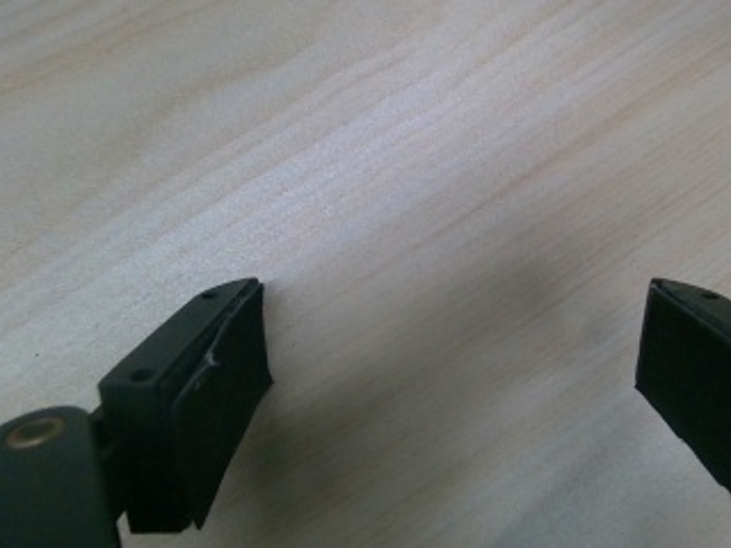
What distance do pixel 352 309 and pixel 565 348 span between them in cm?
4.9

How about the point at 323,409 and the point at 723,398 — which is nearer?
the point at 723,398

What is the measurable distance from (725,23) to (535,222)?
0.245ft

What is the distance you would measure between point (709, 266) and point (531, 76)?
6.3 cm

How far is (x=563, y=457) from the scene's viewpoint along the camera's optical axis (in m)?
0.11

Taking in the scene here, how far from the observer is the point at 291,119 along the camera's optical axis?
108mm

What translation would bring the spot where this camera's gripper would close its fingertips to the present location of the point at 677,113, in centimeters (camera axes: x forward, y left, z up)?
(0.3, -5.8, 4.7)

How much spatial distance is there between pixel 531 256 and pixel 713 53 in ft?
0.24

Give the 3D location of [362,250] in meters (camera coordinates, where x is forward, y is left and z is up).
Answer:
(0.107, 0.001, 0.005)

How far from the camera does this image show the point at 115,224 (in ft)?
0.34

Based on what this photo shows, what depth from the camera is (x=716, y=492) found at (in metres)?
0.11

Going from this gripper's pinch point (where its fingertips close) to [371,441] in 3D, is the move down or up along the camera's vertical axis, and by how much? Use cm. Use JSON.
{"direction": "down", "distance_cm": 2.8}

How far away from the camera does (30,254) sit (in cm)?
10.1

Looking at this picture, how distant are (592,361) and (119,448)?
9.4 cm

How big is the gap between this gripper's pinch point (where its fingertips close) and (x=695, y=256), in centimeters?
6.2

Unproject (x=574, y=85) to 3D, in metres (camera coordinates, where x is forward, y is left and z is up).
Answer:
(0.114, -0.050, 0.045)

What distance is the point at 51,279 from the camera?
0.10 metres

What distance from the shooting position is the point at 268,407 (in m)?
0.10

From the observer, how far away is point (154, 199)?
0.10 metres

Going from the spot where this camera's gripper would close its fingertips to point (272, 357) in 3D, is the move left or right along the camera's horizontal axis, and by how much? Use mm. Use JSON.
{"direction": "left", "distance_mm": 37}

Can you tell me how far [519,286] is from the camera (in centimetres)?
10.9

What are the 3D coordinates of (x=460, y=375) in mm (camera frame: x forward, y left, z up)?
(107, -21, -22)

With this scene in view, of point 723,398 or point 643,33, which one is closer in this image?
point 723,398
